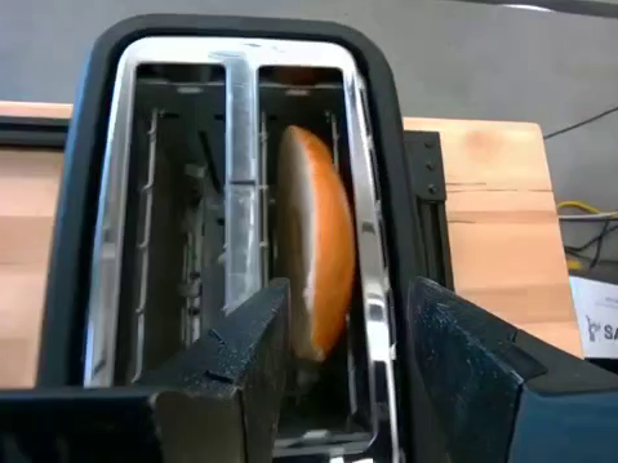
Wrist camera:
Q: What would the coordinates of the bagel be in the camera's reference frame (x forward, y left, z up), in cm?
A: (15.8, 0.1, -1.0)
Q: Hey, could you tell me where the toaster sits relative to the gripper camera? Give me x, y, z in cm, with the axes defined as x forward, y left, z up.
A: (16.8, 3.7, 1.5)
